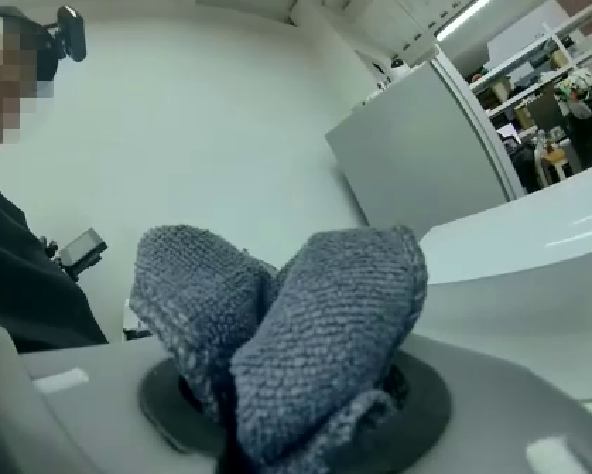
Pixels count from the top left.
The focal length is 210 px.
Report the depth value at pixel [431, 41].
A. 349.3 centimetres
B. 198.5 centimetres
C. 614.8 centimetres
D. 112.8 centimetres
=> B
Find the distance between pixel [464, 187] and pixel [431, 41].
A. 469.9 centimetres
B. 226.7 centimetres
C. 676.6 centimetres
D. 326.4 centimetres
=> D
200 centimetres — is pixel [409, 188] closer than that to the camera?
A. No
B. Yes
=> B
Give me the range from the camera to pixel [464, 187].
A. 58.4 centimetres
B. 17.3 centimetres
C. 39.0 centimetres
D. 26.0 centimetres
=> A
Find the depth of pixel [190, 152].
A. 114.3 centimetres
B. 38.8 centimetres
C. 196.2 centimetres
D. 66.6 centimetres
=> D
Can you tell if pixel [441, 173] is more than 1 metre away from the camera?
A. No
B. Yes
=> A
